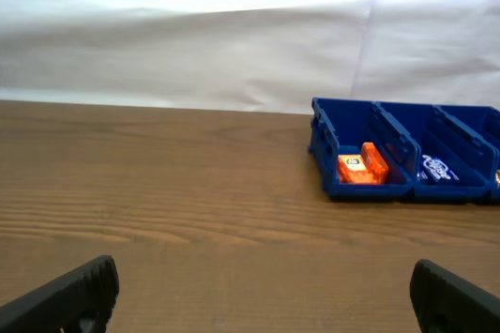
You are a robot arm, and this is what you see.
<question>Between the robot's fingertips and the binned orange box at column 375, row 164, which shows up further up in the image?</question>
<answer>the binned orange box at column 375, row 164</answer>
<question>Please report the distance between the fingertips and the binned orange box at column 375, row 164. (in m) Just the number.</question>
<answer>0.339</answer>
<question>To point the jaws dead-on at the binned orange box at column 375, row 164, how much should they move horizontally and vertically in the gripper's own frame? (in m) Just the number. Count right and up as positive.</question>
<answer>0.135, -0.103</answer>
